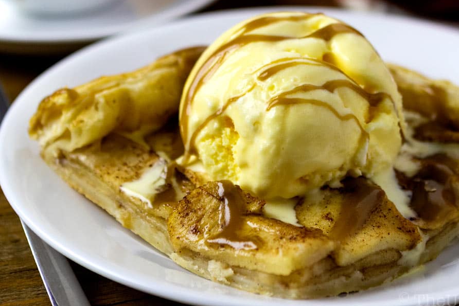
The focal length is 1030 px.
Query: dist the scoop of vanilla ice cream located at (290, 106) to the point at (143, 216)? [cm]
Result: 4.9 centimetres
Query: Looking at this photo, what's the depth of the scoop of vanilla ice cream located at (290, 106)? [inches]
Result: 10.8 inches
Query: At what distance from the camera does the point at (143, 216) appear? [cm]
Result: 27.6 centimetres
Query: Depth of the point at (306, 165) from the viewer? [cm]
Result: 27.5 centimetres
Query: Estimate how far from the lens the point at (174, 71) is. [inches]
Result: 12.4 inches
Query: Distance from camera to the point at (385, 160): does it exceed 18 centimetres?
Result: yes
